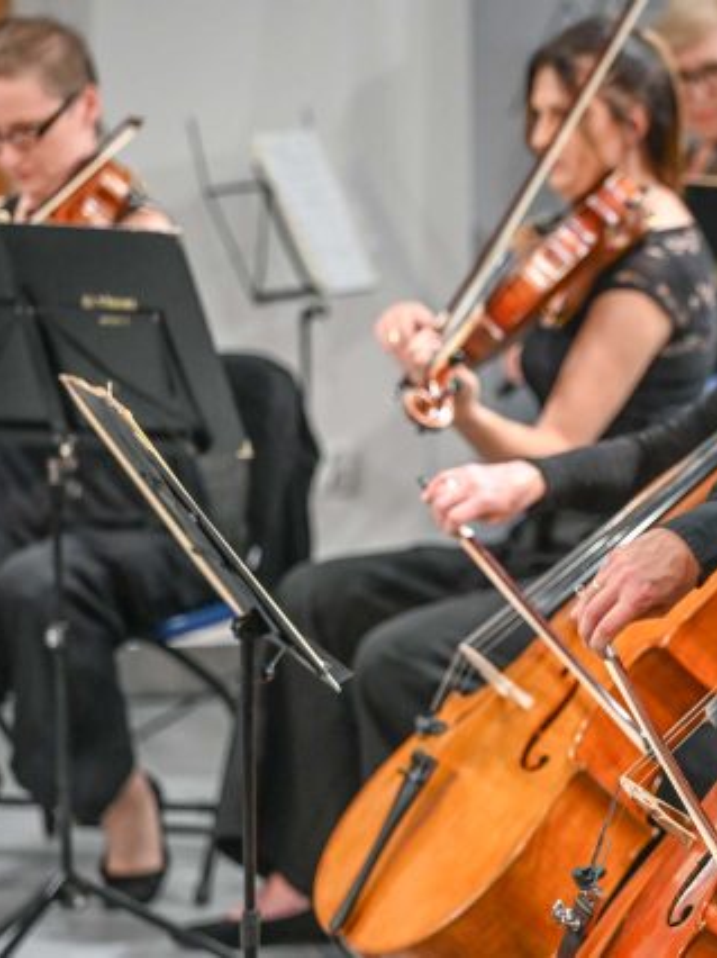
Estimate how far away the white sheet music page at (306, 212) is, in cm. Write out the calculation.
Edge pixels: (280, 130), (349, 295)
Real span ≈ 37.5 cm
Apparent span = sqrt((349 - 280)^2 + (295 - 130)^2) = 179 px
Focal length ≈ 4240 px
Depth = focal length * real span / apparent span = 4240 * 37.5 / 179 = 888.3 cm
